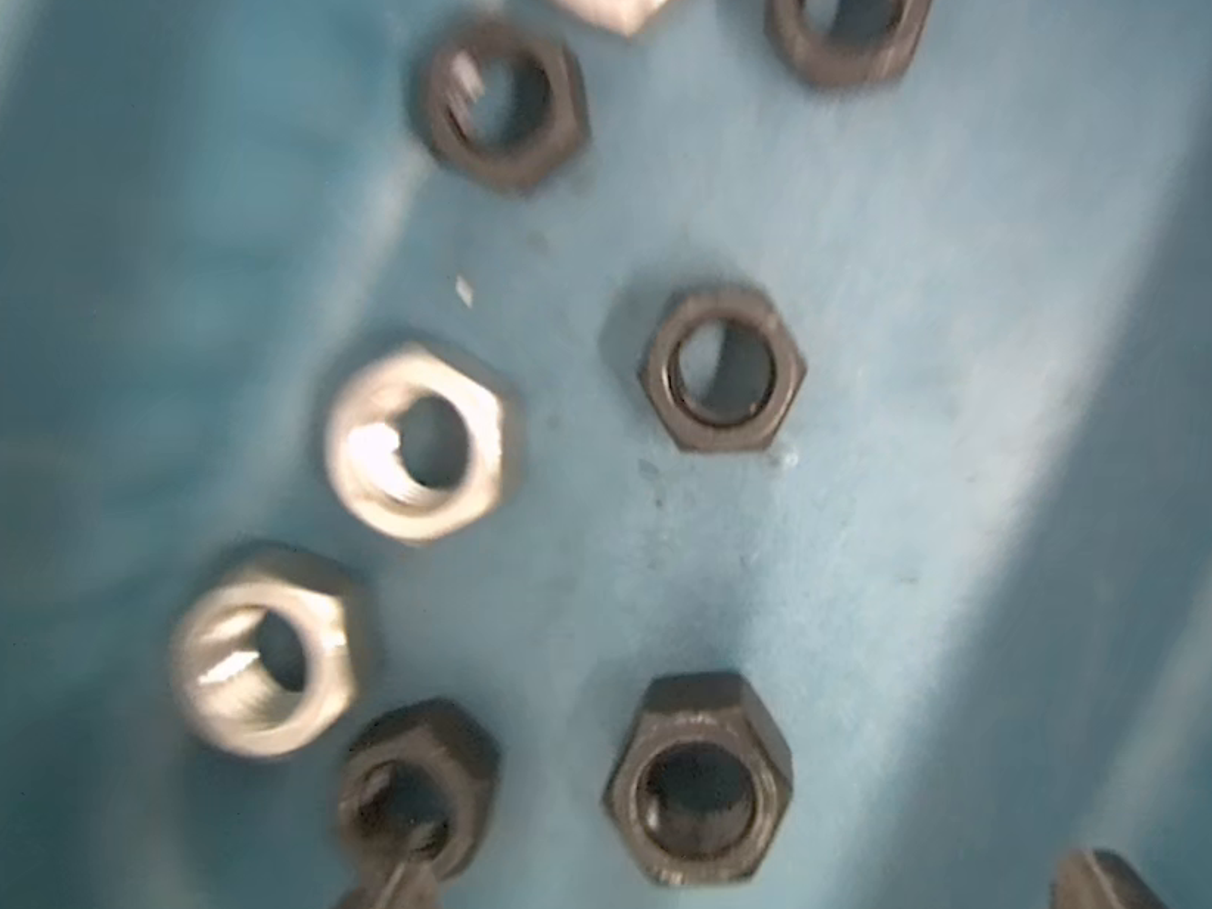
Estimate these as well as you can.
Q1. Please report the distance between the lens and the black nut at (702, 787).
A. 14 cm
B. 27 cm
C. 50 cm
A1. A

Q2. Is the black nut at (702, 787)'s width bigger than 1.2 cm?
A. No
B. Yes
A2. B

